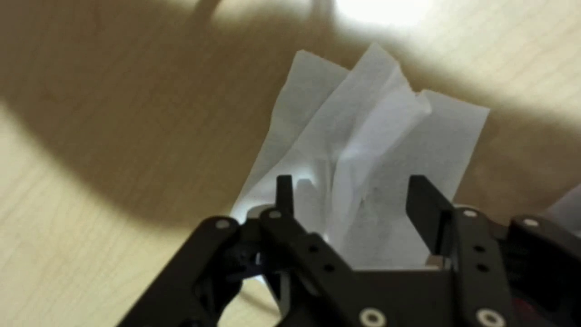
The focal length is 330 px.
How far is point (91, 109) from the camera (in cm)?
23.8
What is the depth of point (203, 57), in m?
0.208
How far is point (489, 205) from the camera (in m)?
0.192
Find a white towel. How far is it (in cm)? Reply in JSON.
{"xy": [359, 136], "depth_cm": 19.8}
